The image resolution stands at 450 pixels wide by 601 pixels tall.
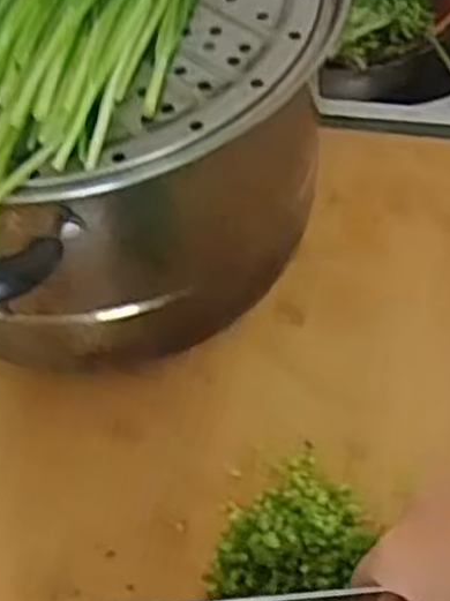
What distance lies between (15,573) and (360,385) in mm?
215

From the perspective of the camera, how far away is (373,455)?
468 mm

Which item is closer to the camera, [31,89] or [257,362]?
[31,89]

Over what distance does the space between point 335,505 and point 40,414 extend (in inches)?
6.70

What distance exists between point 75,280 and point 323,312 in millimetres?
174

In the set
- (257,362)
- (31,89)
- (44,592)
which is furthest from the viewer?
(257,362)

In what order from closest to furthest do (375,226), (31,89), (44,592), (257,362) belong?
(31,89) < (44,592) < (257,362) < (375,226)

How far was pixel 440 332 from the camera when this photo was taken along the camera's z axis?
52.0cm

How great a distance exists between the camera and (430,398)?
1.614 ft

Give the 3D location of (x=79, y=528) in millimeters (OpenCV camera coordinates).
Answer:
(-76, 119, 444)

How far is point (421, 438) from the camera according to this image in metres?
0.474

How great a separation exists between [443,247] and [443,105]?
0.159 metres

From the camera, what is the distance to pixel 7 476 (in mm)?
463

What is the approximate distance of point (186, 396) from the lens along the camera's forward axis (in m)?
0.491

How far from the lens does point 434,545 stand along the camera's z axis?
0.337 metres

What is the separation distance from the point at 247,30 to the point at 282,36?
0.66 inches

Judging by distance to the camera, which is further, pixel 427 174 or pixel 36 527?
pixel 427 174

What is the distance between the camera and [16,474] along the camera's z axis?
0.463m

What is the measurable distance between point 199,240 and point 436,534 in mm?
176

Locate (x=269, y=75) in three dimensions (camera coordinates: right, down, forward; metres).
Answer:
(0.019, -0.098, 0.393)

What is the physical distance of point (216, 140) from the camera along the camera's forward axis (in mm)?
378

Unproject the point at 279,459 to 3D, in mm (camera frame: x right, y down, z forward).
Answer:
(29, 86, 467)
